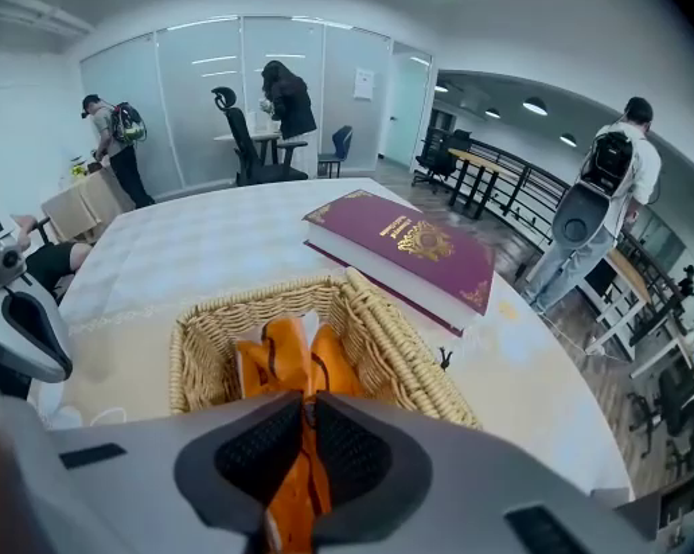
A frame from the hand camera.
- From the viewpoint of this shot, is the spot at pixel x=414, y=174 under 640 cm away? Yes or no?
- Yes.
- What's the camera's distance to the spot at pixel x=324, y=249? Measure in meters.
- Somewhere near 0.322 m.
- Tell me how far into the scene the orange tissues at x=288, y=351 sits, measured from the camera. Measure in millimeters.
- Depth: 114 mm.
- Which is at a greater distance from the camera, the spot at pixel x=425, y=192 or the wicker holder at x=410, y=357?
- The spot at pixel x=425, y=192, by depth.
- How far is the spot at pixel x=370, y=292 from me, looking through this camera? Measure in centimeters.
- The depth is 14.5 cm.
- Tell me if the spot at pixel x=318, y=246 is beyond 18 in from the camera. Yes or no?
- No.
